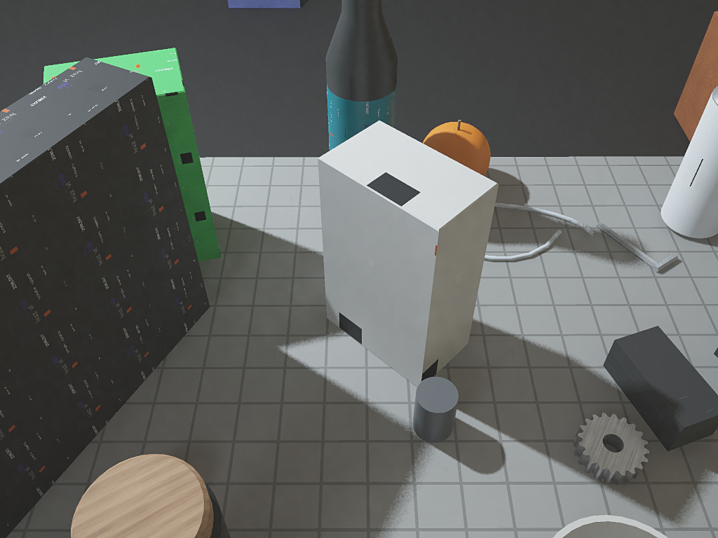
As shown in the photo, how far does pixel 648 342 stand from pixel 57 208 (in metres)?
0.403

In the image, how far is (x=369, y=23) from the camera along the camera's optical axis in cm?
51.7

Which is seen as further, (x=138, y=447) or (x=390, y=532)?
(x=138, y=447)

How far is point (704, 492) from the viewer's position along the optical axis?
43.9 cm

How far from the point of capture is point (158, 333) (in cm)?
49.4

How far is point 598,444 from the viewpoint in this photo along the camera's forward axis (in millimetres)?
448

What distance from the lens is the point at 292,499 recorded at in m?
0.436

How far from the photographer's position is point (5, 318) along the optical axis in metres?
0.358

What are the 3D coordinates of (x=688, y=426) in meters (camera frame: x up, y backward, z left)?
(-0.104, -0.438, -0.217)

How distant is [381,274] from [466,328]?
9.6 cm

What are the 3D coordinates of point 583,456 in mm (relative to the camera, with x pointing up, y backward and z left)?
(-125, -444, -149)

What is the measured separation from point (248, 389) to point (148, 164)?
0.179 m

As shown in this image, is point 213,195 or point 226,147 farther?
point 226,147

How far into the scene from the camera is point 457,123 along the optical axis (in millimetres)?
625

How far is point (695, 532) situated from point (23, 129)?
465mm

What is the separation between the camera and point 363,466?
45.2 centimetres
